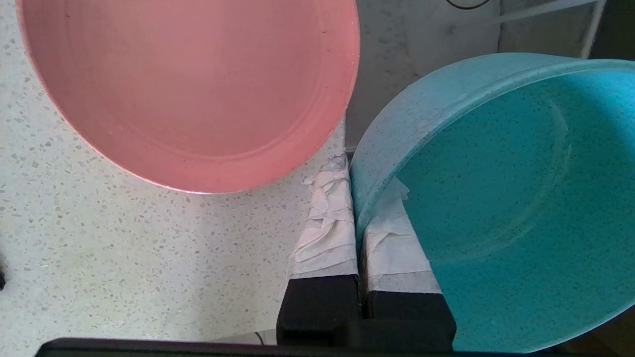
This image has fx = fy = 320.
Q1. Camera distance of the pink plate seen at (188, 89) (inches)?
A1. 9.1 inches

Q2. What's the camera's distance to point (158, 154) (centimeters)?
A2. 23.5 centimeters

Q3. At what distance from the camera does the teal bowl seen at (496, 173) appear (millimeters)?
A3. 161 millimeters

